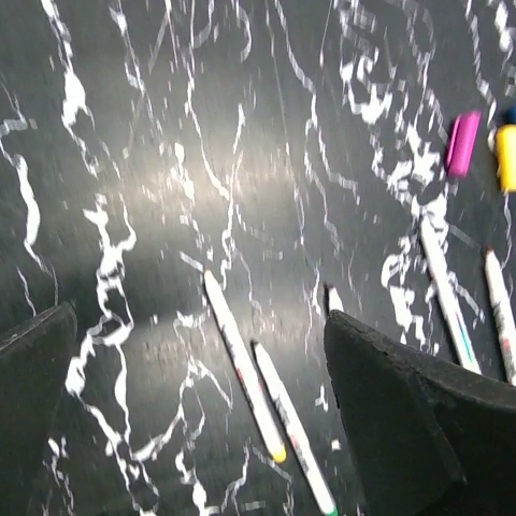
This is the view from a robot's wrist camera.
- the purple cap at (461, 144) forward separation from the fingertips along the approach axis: 16.1 centimetres
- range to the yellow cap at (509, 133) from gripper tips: 27.5 centimetres
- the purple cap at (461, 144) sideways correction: 17.5 centimetres right
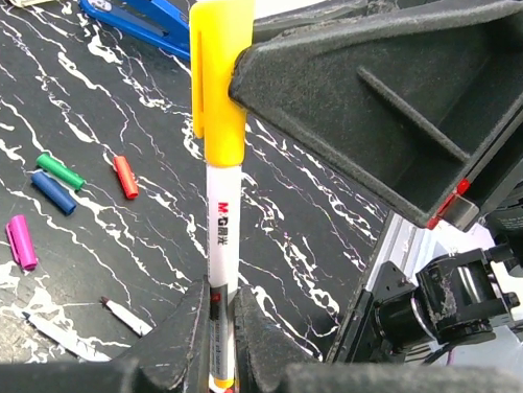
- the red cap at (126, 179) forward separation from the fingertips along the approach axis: 21.2 centimetres
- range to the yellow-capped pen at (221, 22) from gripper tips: 9.0 centimetres
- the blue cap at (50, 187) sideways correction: 14.8 centimetres left
